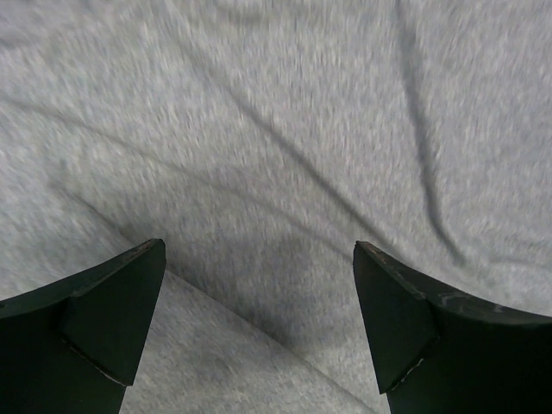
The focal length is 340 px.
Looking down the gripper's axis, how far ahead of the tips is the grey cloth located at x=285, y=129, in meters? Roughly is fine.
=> approximately 0.08 metres
